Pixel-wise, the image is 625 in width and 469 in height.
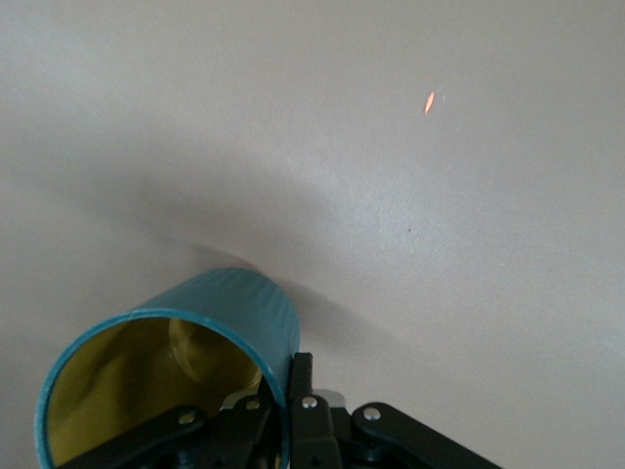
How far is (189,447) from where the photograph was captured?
104 millimetres

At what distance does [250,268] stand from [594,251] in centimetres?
21.7

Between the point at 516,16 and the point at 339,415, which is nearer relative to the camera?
the point at 339,415

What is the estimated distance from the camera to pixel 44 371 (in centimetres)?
22.9

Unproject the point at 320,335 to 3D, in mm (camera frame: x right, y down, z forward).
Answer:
(4, 62, 235)

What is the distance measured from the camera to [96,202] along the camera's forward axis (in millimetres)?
221

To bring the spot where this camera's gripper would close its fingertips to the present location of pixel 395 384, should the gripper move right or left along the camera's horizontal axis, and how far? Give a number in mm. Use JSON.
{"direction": "right", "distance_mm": 63}

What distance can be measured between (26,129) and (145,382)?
0.160 m

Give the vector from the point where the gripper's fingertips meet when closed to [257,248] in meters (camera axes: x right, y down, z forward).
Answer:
(-0.024, -0.052, 0.064)

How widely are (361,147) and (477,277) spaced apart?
10.9 centimetres

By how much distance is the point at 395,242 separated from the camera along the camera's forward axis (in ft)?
0.760

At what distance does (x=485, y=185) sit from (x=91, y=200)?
9.32 inches

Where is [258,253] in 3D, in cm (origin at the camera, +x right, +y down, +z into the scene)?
(-3.4, 1.1, 22.8)

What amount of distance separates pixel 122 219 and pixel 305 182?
11.0 centimetres

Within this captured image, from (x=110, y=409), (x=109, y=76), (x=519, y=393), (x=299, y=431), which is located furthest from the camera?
(x=519, y=393)

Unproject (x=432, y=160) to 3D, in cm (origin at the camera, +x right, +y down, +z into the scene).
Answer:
(7.1, -4.5, 22.8)

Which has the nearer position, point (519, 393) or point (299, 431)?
point (299, 431)

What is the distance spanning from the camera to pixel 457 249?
0.234 metres

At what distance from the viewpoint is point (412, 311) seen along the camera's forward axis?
0.237m

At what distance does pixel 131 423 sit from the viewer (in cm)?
16.6

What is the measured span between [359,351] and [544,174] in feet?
0.521

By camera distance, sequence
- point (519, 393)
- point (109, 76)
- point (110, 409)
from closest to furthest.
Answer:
point (110, 409)
point (109, 76)
point (519, 393)

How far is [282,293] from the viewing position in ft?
0.742

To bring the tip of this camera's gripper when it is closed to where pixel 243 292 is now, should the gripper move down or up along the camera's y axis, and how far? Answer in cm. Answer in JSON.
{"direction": "up", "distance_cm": 3.4}

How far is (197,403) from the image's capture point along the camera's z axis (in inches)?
7.82

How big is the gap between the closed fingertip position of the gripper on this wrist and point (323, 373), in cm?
8.1

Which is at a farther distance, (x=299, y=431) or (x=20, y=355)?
(x=20, y=355)
